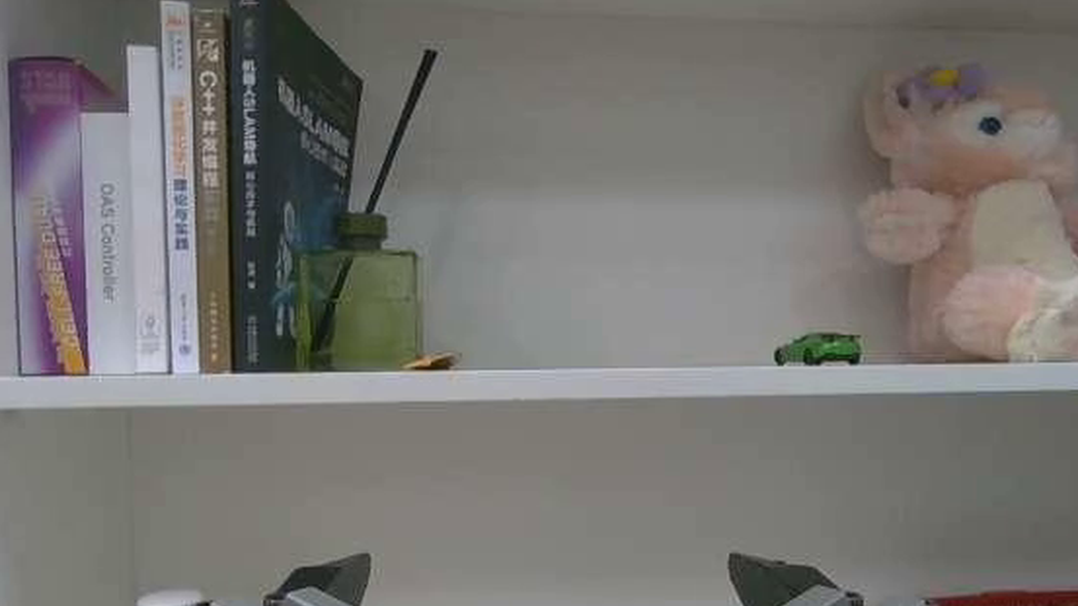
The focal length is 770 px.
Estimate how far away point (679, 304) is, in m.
0.72
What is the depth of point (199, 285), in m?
0.49
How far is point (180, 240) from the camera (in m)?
0.49
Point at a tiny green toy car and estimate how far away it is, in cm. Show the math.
Position in the image: (813, 347)
Opposite edges: (778, 348), (860, 348)
Size in the image = 860 - 778 = 82 px
True size ~ 6.5 cm
Depth = focal length * true size / size in the image = 770 * 6.5 / 82 = 61.0 cm
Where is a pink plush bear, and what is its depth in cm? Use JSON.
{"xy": [997, 244], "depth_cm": 61.9}
